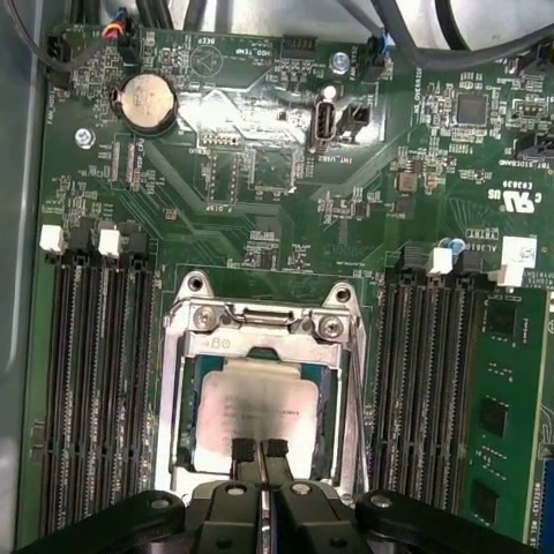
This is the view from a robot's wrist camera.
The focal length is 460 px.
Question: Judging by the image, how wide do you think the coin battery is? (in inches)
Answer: ~0.9 inches

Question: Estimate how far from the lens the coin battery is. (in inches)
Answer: ~6.6 inches

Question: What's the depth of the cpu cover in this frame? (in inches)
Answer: ~6.6 inches

